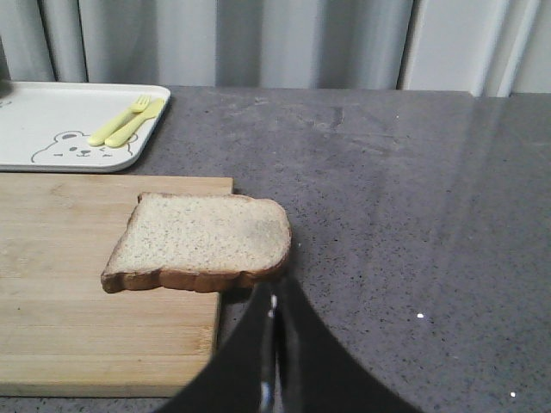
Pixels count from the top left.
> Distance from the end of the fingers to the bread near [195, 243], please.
approx. 229 millimetres
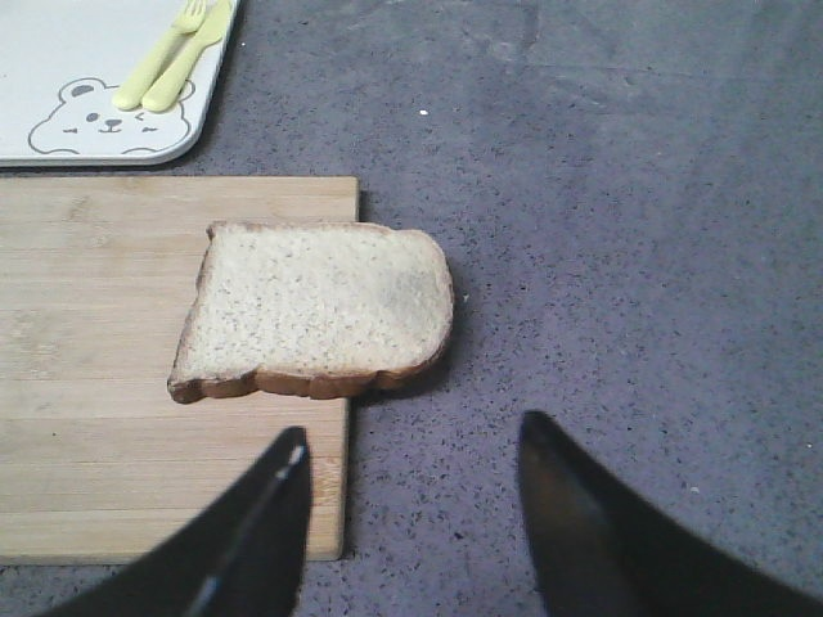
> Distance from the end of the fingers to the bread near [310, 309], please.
approx. 221 millimetres
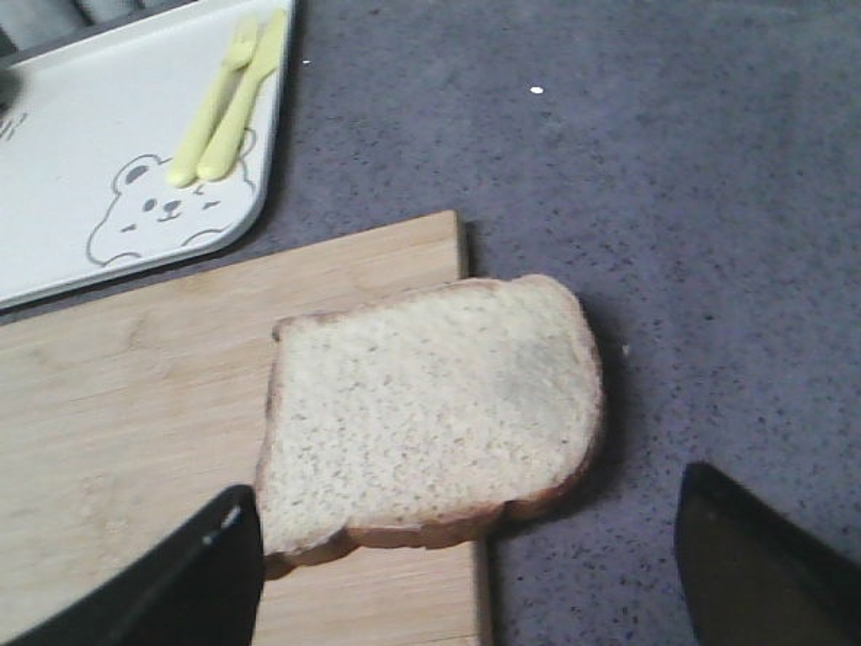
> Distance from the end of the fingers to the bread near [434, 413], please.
approx. 156 millimetres
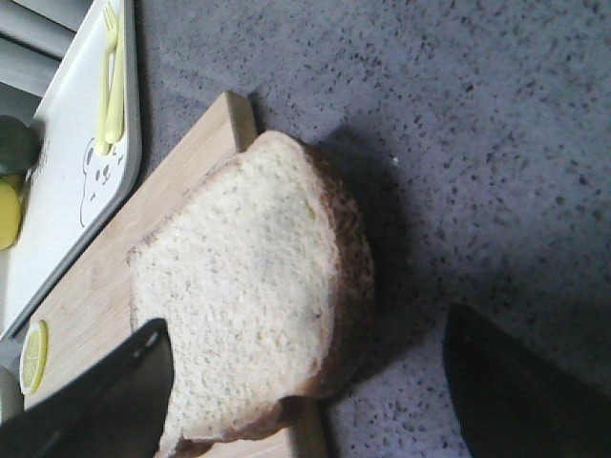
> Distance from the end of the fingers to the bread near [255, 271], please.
approx. 59 millimetres
